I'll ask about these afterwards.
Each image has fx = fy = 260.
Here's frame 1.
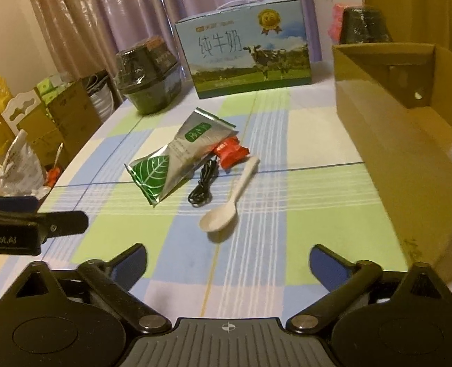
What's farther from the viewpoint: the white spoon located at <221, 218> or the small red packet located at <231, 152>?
The small red packet
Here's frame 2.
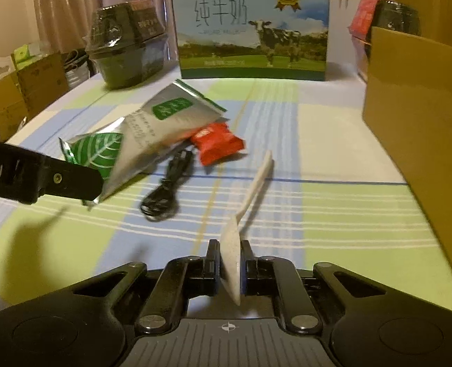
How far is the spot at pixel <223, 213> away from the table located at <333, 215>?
0.087 m
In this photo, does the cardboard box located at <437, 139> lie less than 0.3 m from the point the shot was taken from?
Yes
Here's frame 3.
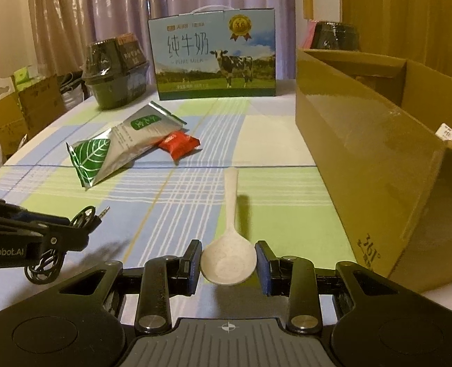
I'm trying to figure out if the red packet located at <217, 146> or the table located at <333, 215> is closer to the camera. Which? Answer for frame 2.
The table
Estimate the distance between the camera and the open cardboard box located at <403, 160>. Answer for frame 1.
0.193 m
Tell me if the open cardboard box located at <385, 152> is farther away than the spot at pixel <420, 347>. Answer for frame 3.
Yes
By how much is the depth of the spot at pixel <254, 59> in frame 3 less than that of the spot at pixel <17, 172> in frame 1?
0.422 m
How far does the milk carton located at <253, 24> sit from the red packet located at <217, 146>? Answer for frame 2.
0.280 m
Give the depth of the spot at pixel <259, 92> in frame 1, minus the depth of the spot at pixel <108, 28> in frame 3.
-0.729 m
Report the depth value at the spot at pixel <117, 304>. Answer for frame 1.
0.063 m
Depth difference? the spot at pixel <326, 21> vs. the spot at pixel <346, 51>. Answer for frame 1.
0.619 m
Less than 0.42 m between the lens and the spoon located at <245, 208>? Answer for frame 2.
Yes
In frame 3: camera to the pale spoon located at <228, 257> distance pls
0.137 m
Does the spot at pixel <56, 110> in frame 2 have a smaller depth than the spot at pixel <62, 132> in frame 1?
Yes
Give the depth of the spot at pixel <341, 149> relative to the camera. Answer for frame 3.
0.218 m
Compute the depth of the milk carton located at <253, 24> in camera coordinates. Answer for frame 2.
0.385 m
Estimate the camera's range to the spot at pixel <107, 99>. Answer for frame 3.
0.560 m
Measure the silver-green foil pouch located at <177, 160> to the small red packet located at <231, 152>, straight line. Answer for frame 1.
0.081 m
